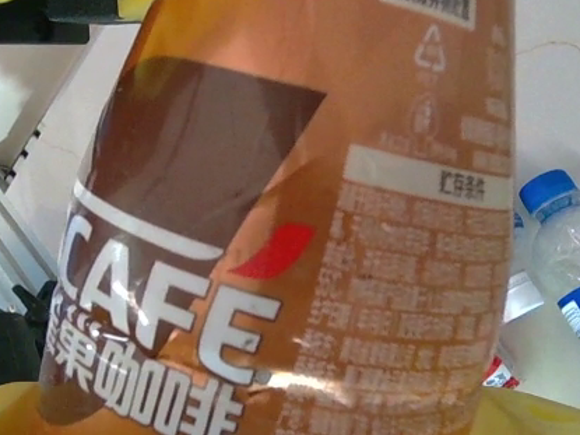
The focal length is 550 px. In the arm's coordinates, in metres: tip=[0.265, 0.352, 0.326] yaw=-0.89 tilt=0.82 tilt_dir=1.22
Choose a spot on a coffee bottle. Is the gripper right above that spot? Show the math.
Coffee bottle: pixel (298, 228)
Where the gripper would land: (483, 351)
Offset right in the image ≈ 0.025 m (as if seen from straight overhead; perspective puts the point's pixel left of the landing spot)
Offset up in the image ≈ 0.022 m
Image right, in the arm's axes = (cos(yaw), sin(yaw)) = (cos(-0.89), sin(-0.89)) = (0.629, -0.777)
Image up, in the arm's axes = (-sin(yaw), cos(yaw)) = (0.777, 0.629)
Move = offset right · image right + offset up · image up = 0.025 · (0.629, -0.777) + 0.022 · (0.777, 0.629) = (0.033, -0.006) m
New position = tip + move = (0.265, 0.352) + (0.033, -0.006) = (0.298, 0.346) m
Distance to move = √(0.033² + (-0.006)²) = 0.034 m
Lined up (within 0.02 m)? 0.034 ≥ 0.02, so no
